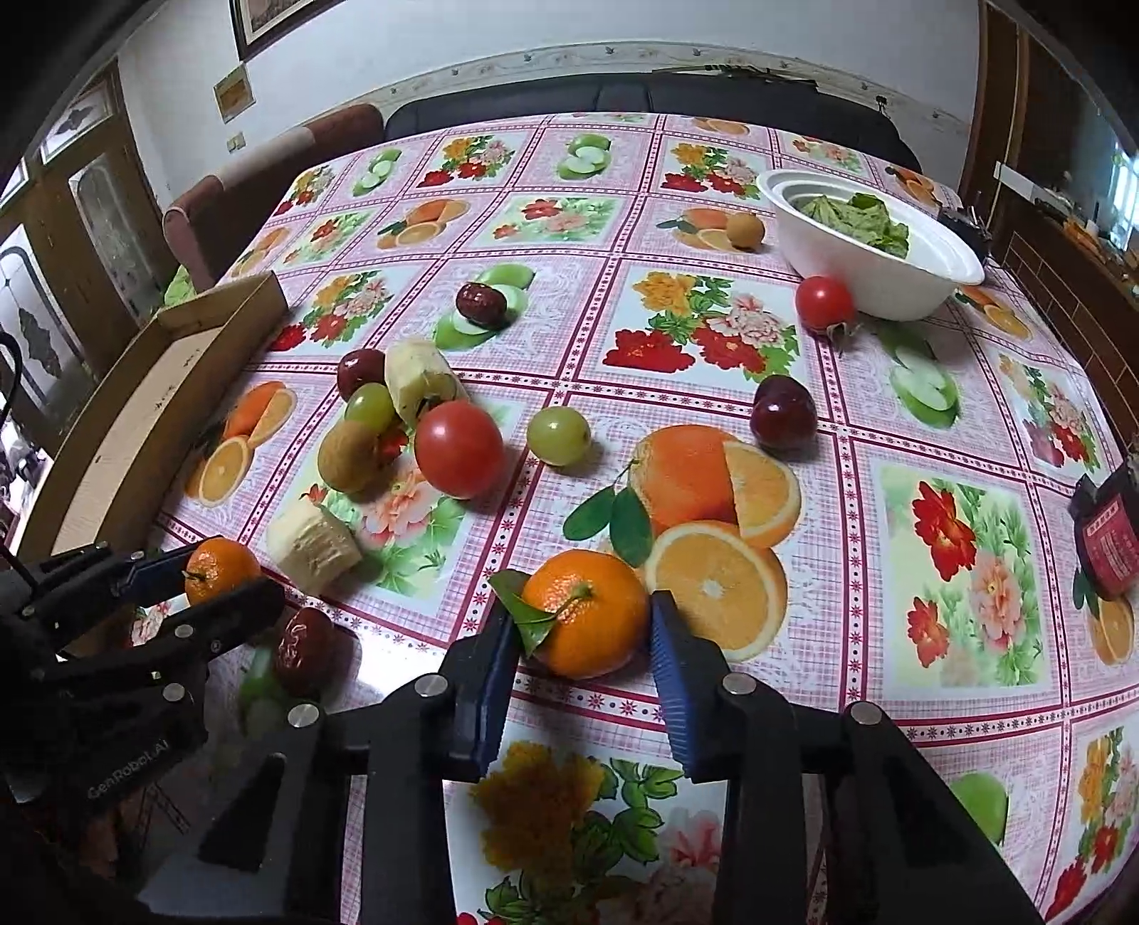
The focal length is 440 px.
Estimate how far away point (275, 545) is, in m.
0.12
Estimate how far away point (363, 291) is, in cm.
26.2
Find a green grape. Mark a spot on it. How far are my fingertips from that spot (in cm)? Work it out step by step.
Where the fingertips would meet: pixel (584, 610), depth ≈ 12.9 cm
Green grape: pixel (559, 438), depth ≈ 15.1 cm
Forward = object depth − fingertip depth = 15.1 − 12.9 = 2.2 cm
Right of the fingertips ≈ -0.8 cm
Down from the fingertips ≈ -5.4 cm
Total distance = √(forward² + right² + down²) = √(2.2² + (-0.8)² + (-5.4)²) = 5.9 cm
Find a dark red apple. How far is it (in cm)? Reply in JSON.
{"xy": [784, 419], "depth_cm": 14.4}
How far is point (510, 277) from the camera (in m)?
0.24
